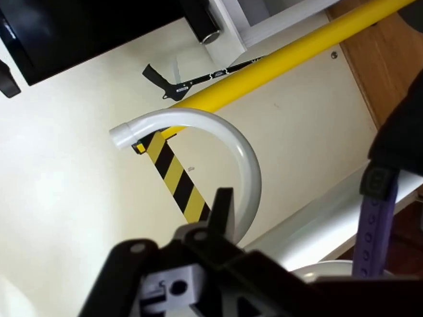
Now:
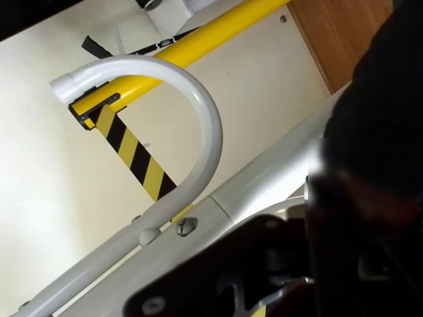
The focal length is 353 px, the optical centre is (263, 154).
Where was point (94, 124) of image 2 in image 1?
[144, 149]
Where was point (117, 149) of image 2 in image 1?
[163, 176]
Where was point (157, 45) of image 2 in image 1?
[210, 76]
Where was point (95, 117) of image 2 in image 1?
[147, 143]
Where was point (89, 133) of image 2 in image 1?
[140, 156]
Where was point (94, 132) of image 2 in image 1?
[144, 156]
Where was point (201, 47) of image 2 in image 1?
[251, 82]
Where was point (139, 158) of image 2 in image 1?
[183, 186]
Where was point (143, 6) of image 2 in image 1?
[201, 40]
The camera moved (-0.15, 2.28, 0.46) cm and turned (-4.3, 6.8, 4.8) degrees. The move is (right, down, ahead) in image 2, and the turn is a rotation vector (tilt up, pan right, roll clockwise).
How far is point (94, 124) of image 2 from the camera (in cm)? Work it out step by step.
Match in image 1: (144, 149)
Lens distortion: small
Without the rotation = (144, 149) rotated by (4.3, -6.8, -4.8) degrees = (94, 134)
Disparity in y = 134 - 124 = 10 px
Pixels from centre = 134 - 154 = -20 px
Depth = (focal length * move down - pixels from centre * move ahead) / disparity = (353 * 2.28 - (-20) * 0.46) / 10 = (804.84 - (-9.2)) / 10 = 814.04 / 10 = 81.4 cm
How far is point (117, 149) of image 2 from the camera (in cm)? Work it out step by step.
Match in image 1: (163, 176)
Lens distortion: small
Without the rotation = (163, 176) rotated by (4.3, -6.8, -4.8) degrees = (118, 160)
Disparity in y = 160 - 149 = 11 px
Pixels from centre = 160 - 154 = 6 px
Depth = (focal length * move down - pixels from centre * move ahead) / disparity = (353 * 2.28 - 6 * 0.46) / 11 = (804.84 - 2.76) / 11 = 802.08 / 11 = 72.9 cm
